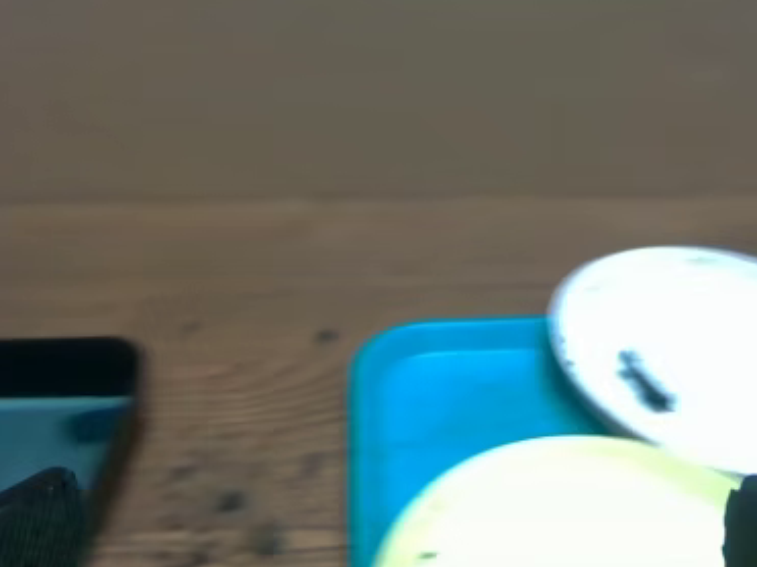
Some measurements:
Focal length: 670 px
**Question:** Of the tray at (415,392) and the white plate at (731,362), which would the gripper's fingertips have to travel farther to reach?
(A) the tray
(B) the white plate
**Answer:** B

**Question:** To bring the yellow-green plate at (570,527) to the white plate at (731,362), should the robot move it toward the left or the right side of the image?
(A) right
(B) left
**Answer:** A

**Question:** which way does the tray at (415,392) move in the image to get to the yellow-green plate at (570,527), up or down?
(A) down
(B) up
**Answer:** A

